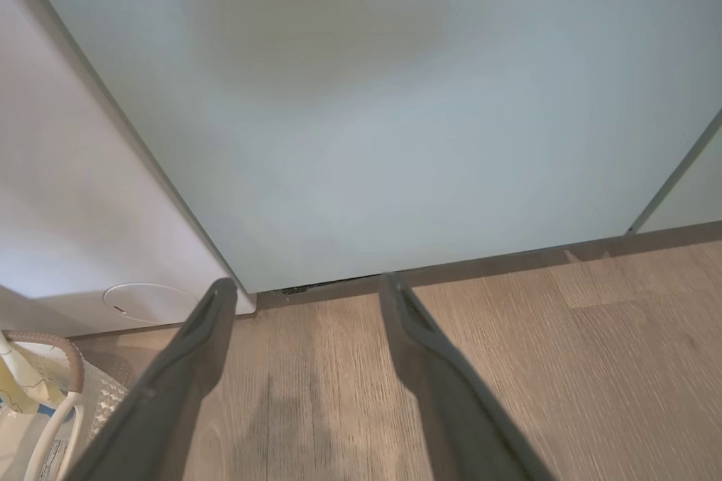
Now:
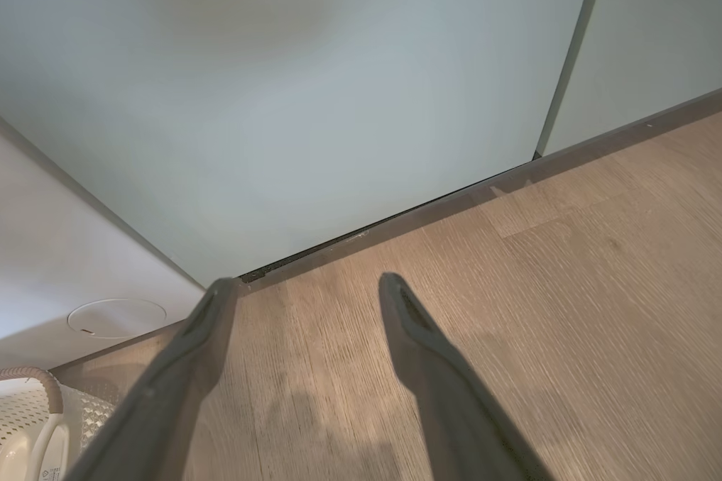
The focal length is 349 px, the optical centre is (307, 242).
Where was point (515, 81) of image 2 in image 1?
[640, 151]
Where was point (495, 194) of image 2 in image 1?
[569, 259]
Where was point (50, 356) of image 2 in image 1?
[75, 327]
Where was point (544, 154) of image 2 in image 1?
[637, 232]
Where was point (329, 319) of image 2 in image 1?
[366, 353]
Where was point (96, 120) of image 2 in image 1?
[200, 106]
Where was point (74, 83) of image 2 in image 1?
[190, 62]
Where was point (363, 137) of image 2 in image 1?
[463, 177]
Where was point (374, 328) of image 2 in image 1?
hidden
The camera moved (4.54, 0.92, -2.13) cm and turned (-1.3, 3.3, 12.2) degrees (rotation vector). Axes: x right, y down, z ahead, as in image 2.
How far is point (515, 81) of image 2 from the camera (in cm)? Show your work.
Match in image 1: (640, 151)
Lens distortion: too large to triangulate
Depth by eye ≈ 29.9 cm
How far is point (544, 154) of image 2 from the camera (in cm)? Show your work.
Match in image 1: (637, 232)
Lens distortion: too large to triangulate
Depth by eye ≈ 39.4 cm
